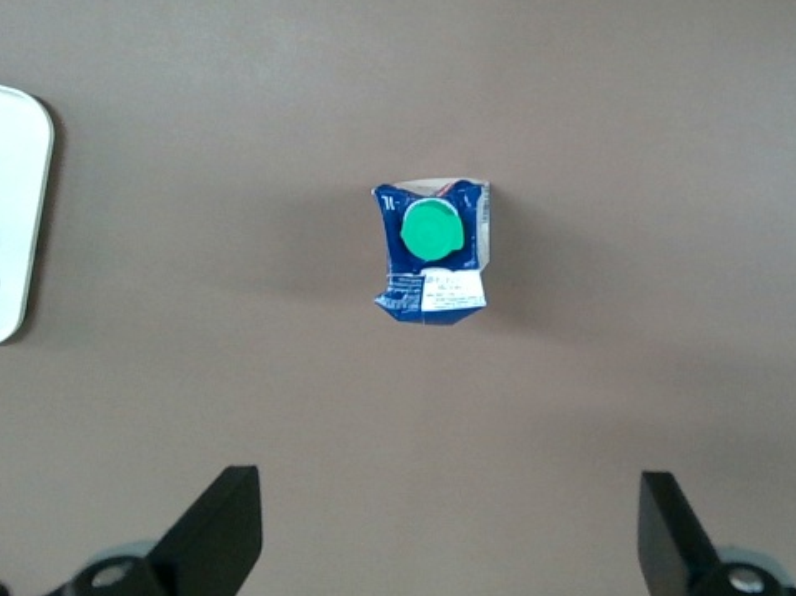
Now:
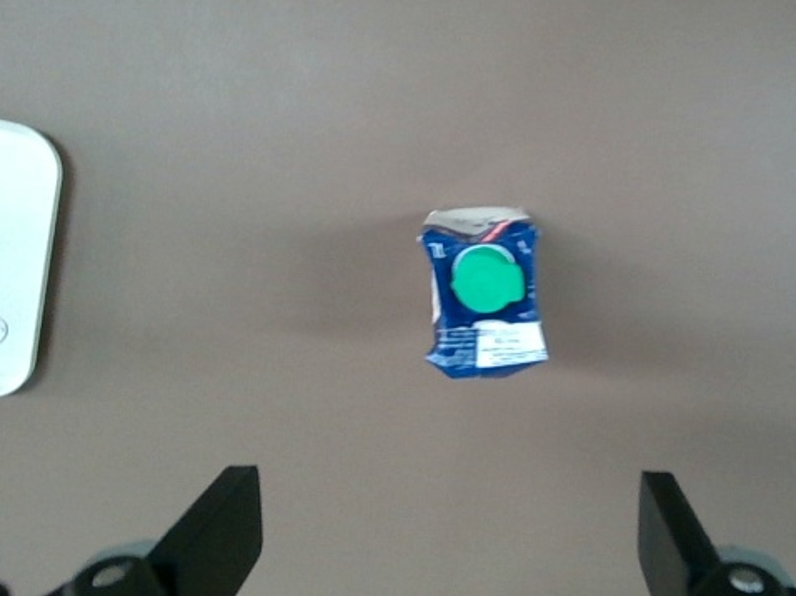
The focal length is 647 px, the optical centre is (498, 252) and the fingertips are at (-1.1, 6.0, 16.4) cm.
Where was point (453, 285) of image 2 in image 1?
[402, 234]
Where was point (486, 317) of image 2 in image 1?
[431, 265]
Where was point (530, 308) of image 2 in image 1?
[471, 258]
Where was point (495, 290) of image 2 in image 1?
[439, 239]
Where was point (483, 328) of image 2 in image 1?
[429, 276]
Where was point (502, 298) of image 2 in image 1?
[445, 247]
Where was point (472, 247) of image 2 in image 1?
[420, 200]
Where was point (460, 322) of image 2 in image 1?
[408, 269]
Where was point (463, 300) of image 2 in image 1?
[410, 248]
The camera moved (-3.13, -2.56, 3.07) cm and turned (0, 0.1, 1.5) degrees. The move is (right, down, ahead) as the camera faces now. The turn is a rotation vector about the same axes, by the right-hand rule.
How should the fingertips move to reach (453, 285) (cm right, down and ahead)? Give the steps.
Same point in image 1: (402, 234)
Lens distortion: small
With the camera's turn undone = (402, 234) rotated by (0, -0.1, -1.5) degrees = (400, 237)
Disparity in x = 400 - 453 = -53 px
Pixels from centre = 400 - 498 = -98 px
Depth = (focal length × move right - pixels from centre × move ahead) / disparity = (647 × (-3.13) - (-98) × 3.07) / (-53) = (-2025.11 - (-300.86)) / (-53) = -1724.25 / (-53) = 32.5 cm
Right of the camera = (x - centre x) × depth / focal length = (453 - 498) × 32.5 / 647 = -2.3 cm
Down from the camera = (y - centre y) × depth / focal length = (285 - 252) × 32.5 / 647 = 1.7 cm
Offset = (right, down, depth) - fingertips = (-2.3, 1.7, 32.5) - (-1.1, 6.0, 16.4) = (-1.2, -4.3, 16.1) cm
Between the fingers? no
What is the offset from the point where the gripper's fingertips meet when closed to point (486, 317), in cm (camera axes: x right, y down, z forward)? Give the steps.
Same point in image 1: (431, 265)
Lens distortion: small
With the camera's turn undone = (431, 265) rotated by (0, -0.1, -1.5) degrees = (430, 267)
Disparity in x = 430 - 486 = -56 px
Pixels from centre = 430 - 498 = -68 px
Depth = (focal length × move right - pixels from centre × move ahead) / disparity = (647 × (-3.13) - (-68) × 3.07) / (-56) = (-2025.11 - (-208.76)) / (-56) = -1816.35 / (-56) = 32.4 cm
Right of the camera = (x - centre x) × depth / focal length = (486 - 498) × 32.4 / 647 = -0.6 cm
Down from the camera = (y - centre y) × depth / focal length = (317 - 252) × 32.4 / 647 = 3.3 cm
Offset = (right, down, depth) - fingertips = (-0.6, 3.3, 32.4) - (-1.1, 6.0, 16.4) = (0.5, -2.7, 16.0) cm
Between the fingers? no
